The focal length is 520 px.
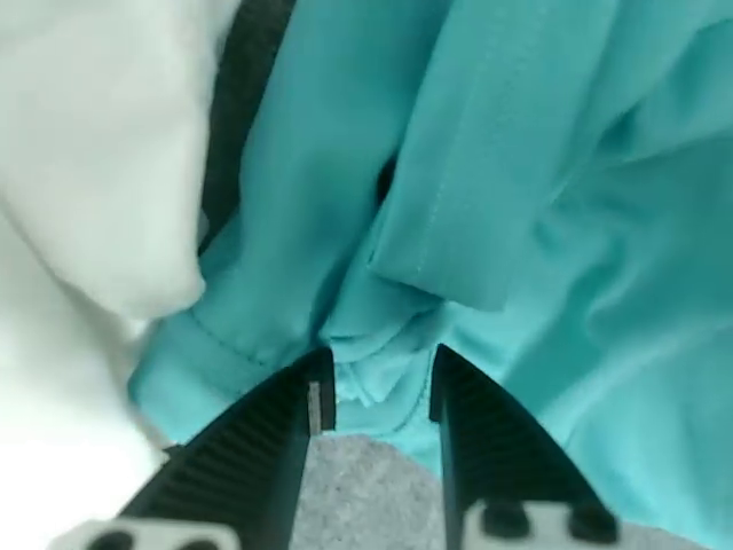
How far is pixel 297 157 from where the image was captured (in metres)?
0.10

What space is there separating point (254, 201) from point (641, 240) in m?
0.10

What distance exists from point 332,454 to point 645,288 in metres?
0.11

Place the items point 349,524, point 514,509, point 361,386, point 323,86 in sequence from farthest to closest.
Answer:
point 349,524
point 361,386
point 323,86
point 514,509

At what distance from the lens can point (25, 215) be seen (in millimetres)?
86

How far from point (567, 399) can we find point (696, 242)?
5.1 cm

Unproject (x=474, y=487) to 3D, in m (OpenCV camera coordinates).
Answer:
(0.018, 0.035, 0.085)

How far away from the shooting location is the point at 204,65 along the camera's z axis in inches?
3.51

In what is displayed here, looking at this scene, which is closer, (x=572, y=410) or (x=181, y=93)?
(x=181, y=93)

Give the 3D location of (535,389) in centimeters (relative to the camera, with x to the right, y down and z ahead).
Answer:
(4.6, 3.0, 14.0)

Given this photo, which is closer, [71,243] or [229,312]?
[71,243]

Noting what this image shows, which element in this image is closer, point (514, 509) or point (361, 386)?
point (514, 509)

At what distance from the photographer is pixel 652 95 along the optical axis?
0.11 m

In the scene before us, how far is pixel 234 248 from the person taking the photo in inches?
4.45

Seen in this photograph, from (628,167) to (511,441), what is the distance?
0.07 m

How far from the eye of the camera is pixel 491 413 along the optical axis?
10.4cm

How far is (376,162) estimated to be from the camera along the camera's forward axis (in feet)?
0.35

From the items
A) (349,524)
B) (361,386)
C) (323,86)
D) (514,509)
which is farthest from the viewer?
(349,524)

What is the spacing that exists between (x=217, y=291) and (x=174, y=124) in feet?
0.12

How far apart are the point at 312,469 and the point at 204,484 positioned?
93mm

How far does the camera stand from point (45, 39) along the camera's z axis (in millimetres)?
83

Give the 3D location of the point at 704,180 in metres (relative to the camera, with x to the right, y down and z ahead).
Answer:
(0.082, -0.023, 0.124)

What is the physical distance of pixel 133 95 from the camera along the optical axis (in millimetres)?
86
